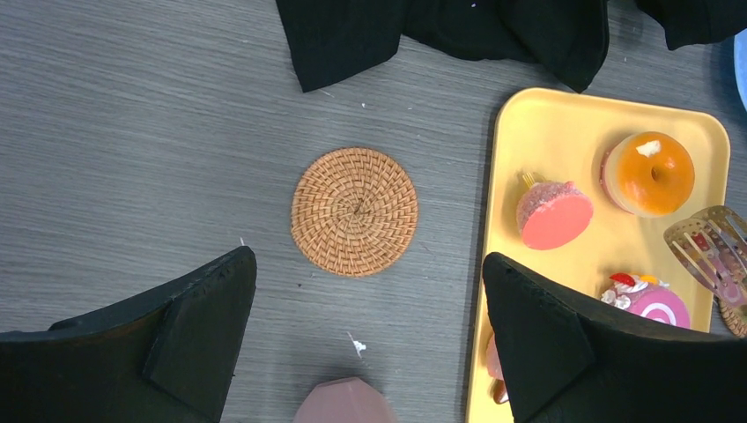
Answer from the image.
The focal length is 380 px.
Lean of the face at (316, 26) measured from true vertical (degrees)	60
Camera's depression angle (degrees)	81
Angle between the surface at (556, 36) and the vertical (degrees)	78
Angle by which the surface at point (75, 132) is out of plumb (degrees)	90
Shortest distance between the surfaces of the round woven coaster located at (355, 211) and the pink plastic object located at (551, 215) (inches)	3
